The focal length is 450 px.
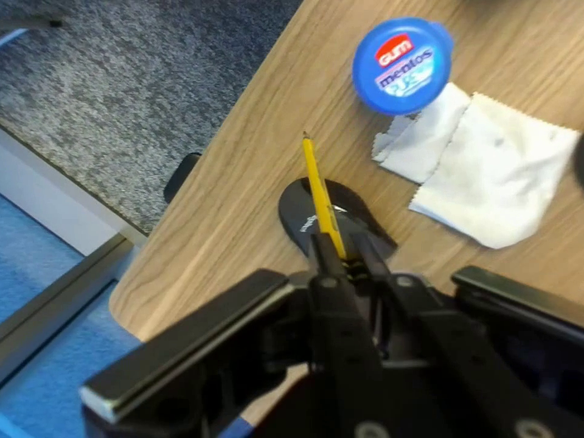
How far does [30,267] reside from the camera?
3.899 ft

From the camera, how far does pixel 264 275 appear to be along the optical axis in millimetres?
124

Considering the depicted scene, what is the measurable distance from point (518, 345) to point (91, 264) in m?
1.207

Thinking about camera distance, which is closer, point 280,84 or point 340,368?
point 340,368

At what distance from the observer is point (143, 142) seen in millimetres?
1229

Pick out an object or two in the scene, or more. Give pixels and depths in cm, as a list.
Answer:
- cloth (485, 164): 35.9 cm

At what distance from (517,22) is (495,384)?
322 mm

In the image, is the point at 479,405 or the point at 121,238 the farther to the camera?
the point at 121,238

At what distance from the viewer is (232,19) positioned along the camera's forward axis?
41.61 inches

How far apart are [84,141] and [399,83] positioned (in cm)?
120.7

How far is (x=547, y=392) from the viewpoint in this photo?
10.8cm

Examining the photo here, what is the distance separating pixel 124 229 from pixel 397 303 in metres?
1.311

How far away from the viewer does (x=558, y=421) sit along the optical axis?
0.240ft

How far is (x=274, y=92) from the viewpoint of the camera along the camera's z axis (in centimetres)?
37.5

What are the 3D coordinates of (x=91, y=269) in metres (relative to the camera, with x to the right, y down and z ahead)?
(-0.527, 0.132, 1.142)

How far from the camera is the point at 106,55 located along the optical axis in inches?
45.09

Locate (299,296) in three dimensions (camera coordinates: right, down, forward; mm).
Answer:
(2, 22, 126)

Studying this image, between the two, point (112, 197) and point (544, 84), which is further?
point (112, 197)
